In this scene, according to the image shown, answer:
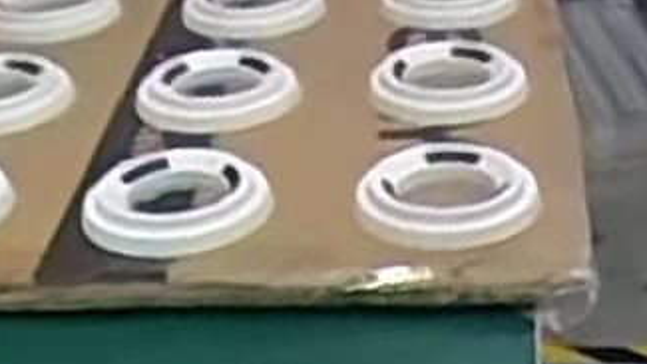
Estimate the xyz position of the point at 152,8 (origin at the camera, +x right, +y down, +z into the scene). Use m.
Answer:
(-0.099, -0.101, 0.885)

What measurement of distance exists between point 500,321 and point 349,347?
0.196ft

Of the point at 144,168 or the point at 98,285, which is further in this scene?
the point at 144,168

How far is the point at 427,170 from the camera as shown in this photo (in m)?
0.606

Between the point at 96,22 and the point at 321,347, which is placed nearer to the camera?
the point at 321,347

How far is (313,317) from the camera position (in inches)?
21.96

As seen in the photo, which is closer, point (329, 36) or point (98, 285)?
point (98, 285)

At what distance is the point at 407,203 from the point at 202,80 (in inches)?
7.06

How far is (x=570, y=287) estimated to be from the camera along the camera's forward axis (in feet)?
1.796

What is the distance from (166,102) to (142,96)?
0.074ft

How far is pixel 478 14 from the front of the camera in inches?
32.09

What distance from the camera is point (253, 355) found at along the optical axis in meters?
0.564

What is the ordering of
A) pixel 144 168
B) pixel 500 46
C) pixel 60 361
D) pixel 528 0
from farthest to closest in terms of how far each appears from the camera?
pixel 528 0 → pixel 500 46 → pixel 144 168 → pixel 60 361

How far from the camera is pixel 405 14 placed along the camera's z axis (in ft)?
2.652

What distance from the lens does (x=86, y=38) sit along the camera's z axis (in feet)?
2.726

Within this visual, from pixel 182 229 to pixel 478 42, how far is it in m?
0.232

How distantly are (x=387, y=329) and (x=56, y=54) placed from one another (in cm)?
30.6

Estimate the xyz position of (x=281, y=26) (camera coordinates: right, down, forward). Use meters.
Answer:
(-0.023, -0.088, 0.852)

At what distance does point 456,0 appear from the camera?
2.692 ft

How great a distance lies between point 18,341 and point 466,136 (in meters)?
0.207

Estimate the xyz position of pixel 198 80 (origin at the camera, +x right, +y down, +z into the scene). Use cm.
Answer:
(-6.0, -4.9, 72.4)

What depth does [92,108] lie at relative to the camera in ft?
2.421

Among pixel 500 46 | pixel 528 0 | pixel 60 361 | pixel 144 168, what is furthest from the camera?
pixel 528 0
